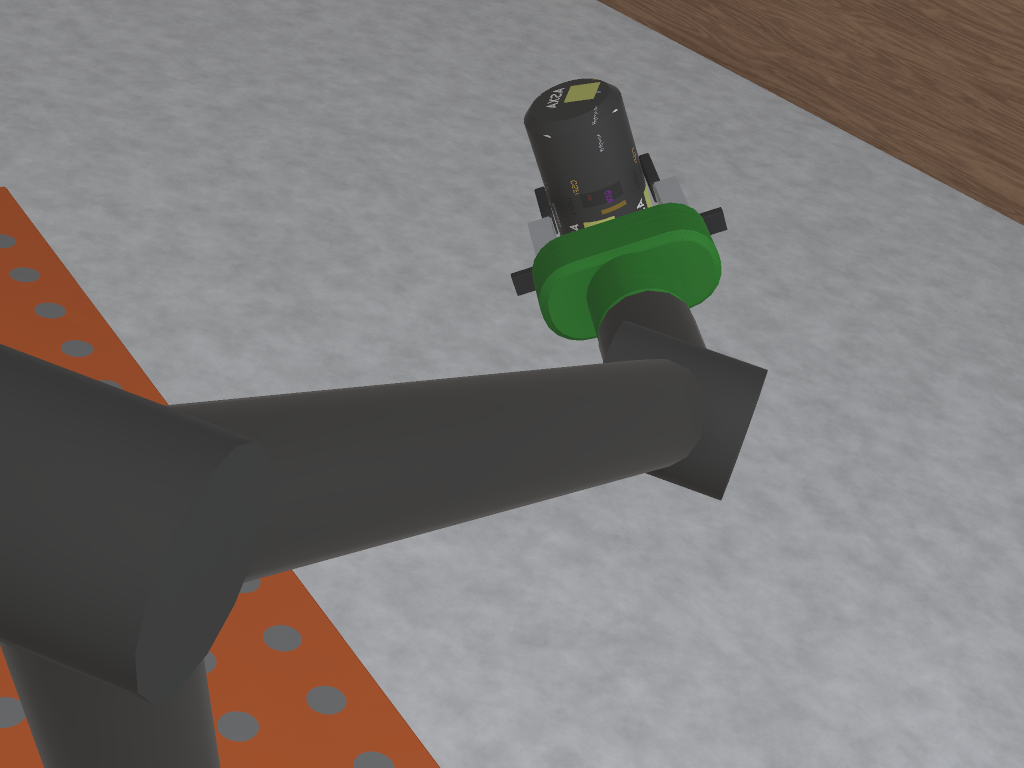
### What distance is the jar located at (586, 154) from the camera at, in inches?
36.5

### Work out how far the surface at (272, 386) is from the camera's viewpoint. In inches, please.
100.2

### Of the surface at (481, 421) and the surface at (311, 456), which one is farther from the camera?
surface at (481, 421)

